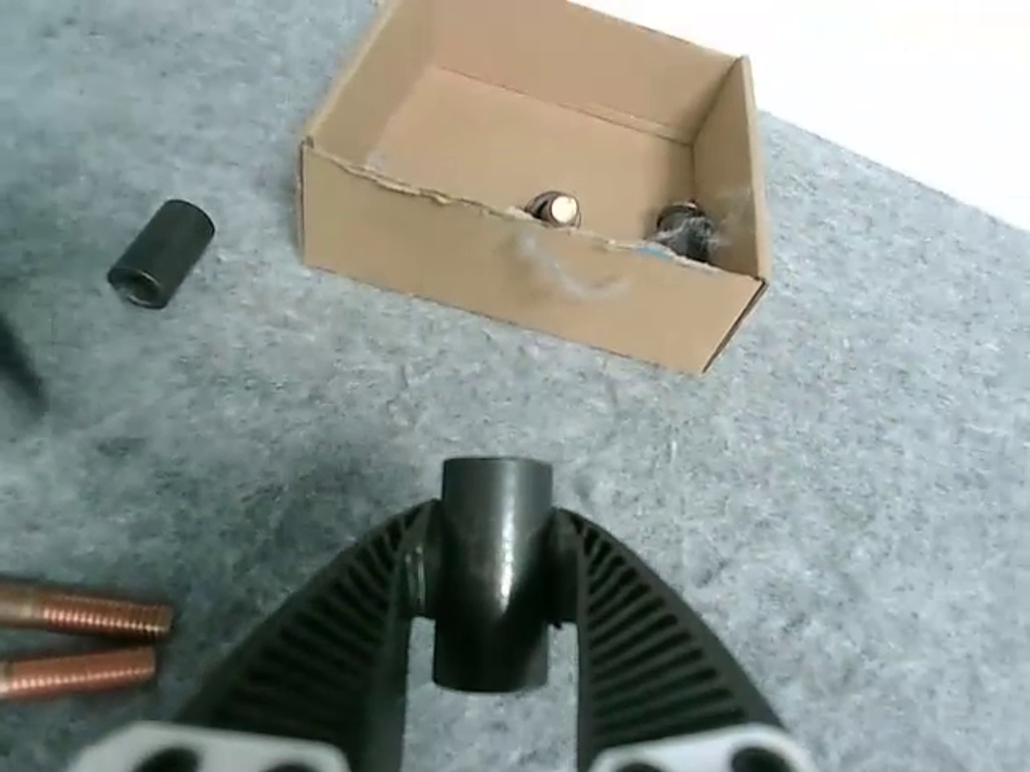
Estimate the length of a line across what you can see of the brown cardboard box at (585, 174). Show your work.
Actual span ≈ 14.9 cm
Edges: (325, 102), (765, 225)
Apparent span = √((765 − 325)² + (225 − 102)²) = 457 px
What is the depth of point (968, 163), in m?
0.39
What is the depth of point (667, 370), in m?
0.27
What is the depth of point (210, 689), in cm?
7.9
